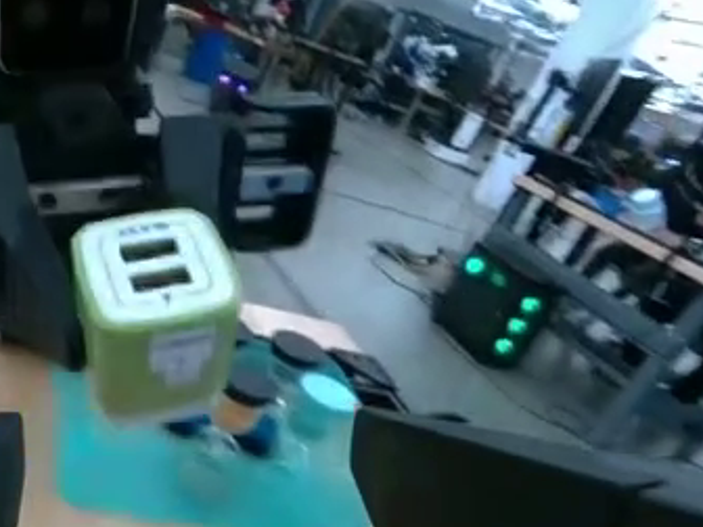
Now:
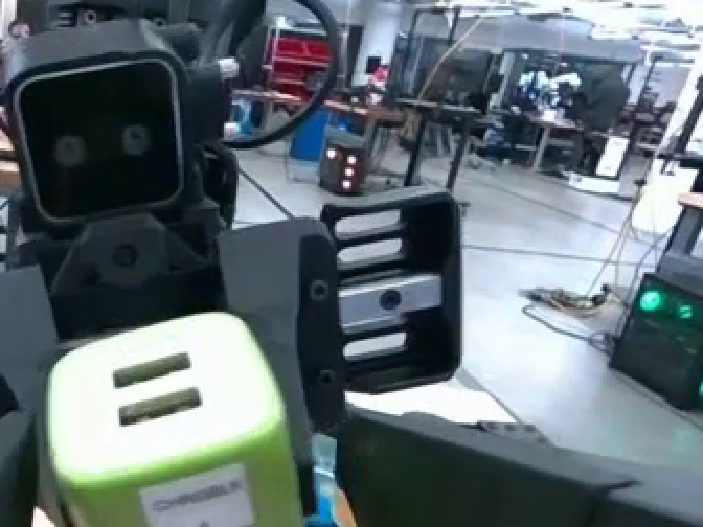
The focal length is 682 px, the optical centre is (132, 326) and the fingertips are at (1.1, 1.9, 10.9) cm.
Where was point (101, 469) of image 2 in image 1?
[127, 319]
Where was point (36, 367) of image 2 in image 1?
[16, 213]
